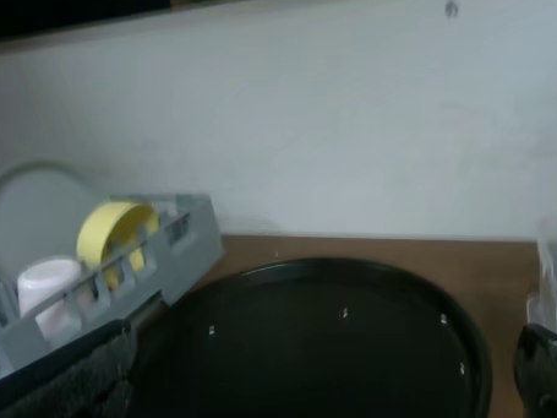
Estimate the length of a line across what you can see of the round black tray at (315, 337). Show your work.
True size ≈ 35.4 cm
Edges: (144, 337), (483, 338)
Size in the image = √((483 − 144)² + (338 − 337)²) = 339 px
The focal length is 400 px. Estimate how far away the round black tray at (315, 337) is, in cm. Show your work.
Depth = focal length × true size / size in the image = 400 × 35.4 / 339 = 41.8 cm
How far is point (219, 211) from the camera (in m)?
0.731
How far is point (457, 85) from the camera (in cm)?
55.5
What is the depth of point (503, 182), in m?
0.580
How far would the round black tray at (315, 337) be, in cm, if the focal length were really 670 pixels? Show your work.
Depth = focal length × true size / size in the image = 670 × 35.4 / 339 = 70.0 cm
